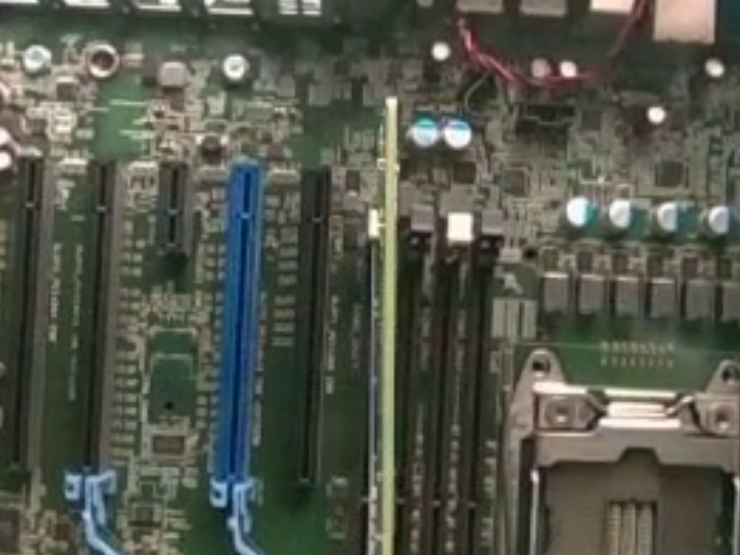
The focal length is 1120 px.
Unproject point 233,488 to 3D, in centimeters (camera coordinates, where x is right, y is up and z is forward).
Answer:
(-3.8, -5.9, 31.0)

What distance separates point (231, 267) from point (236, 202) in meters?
0.019

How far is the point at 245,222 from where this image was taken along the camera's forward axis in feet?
1.044

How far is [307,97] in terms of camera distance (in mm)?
329

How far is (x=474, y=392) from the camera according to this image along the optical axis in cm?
32.4

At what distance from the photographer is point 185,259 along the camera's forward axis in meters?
0.325

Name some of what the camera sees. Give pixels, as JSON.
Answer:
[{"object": "ram", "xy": [387, 397]}]

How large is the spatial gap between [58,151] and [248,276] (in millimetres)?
68

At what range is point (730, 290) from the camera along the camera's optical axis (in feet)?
1.073

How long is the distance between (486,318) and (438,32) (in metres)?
0.085

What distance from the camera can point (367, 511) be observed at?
32.3cm

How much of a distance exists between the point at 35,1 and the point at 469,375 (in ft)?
0.539

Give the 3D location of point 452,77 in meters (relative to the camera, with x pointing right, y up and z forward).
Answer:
(0.024, 0.059, 0.331)

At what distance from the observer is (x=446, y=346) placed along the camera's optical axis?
32.4 cm

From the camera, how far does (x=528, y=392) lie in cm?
32.6
